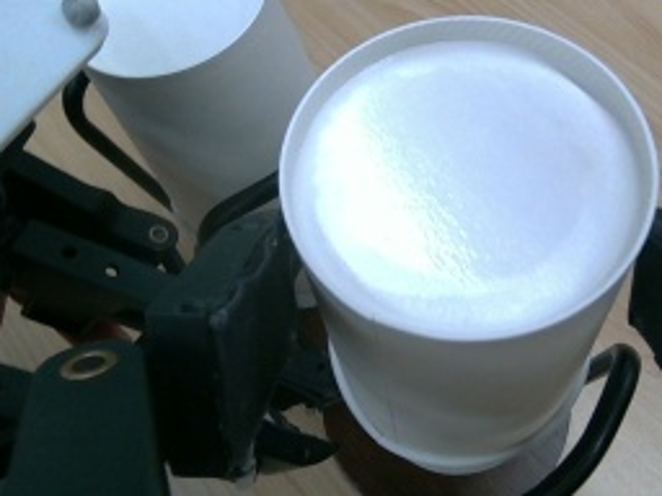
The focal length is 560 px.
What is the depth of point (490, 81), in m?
0.094
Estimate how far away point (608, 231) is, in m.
0.082
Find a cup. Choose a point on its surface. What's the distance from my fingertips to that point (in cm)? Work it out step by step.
Where the fingertips would meet: pixel (462, 249), depth: about 11.2 cm
Cup: pixel (469, 171), depth: about 8.7 cm
Ahead = object depth - fingertip depth = 8.7 - 11.2 = -2.5 cm
Right of the fingertips: about -0.1 cm
Down from the fingertips: about -1.3 cm
Straight-line distance = sqrt(ahead^2 + right^2 + down^2) = sqrt((-2.5)^2 + (-0.1)^2 + (-1.3)^2) = 2.8 cm
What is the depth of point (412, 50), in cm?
9.6
